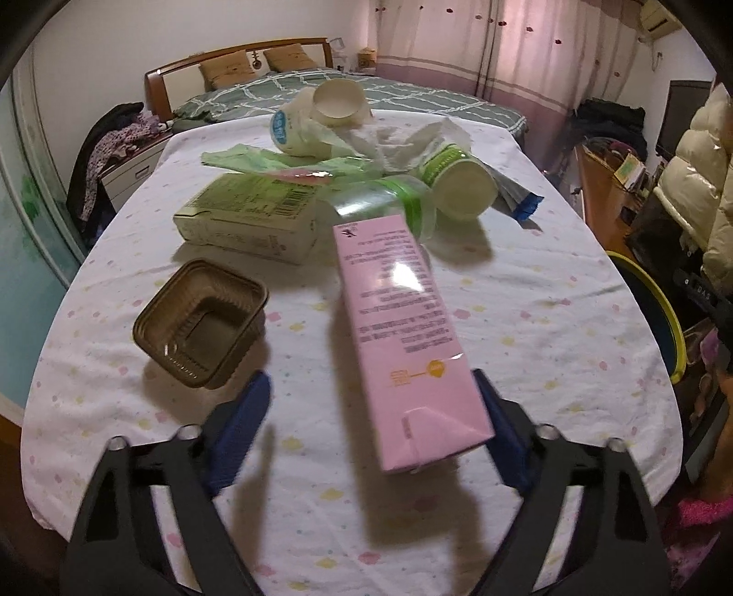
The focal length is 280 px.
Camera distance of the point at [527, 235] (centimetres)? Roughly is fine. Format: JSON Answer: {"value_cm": 23}
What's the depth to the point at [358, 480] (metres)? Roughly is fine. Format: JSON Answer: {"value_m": 0.11}
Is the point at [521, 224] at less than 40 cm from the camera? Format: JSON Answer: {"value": true}
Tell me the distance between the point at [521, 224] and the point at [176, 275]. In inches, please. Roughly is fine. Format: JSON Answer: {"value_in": 12}
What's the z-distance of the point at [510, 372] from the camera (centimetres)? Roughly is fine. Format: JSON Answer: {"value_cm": 15}
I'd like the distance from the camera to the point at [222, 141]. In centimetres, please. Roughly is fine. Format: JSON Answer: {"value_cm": 35}
